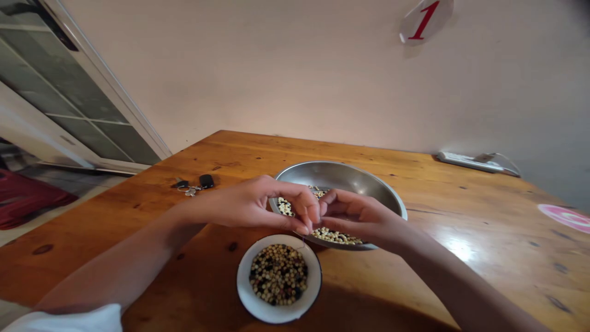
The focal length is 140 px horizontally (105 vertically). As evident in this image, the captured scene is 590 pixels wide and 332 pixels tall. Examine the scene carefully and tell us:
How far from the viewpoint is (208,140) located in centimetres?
57.2

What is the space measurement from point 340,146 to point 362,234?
1.711ft

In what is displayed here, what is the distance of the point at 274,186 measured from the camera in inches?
5.26

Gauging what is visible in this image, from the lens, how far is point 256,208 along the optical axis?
0.130 m

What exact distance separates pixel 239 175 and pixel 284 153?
20.1cm

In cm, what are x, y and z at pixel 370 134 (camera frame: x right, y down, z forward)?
(34.2, -17.6, 61.0)

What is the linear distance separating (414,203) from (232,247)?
437mm

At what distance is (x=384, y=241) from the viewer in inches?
5.28

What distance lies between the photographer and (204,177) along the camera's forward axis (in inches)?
15.19

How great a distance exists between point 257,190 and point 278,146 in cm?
47.1

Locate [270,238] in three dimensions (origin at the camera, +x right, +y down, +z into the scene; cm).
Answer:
(-3.1, 15.7, 23.5)

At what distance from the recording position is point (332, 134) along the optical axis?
2.041ft

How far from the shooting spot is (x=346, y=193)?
164 millimetres

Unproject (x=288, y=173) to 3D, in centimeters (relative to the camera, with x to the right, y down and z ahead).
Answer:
(-0.1, 2.1, 33.8)

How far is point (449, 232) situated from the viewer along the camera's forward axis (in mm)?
306

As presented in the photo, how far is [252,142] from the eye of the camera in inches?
22.99
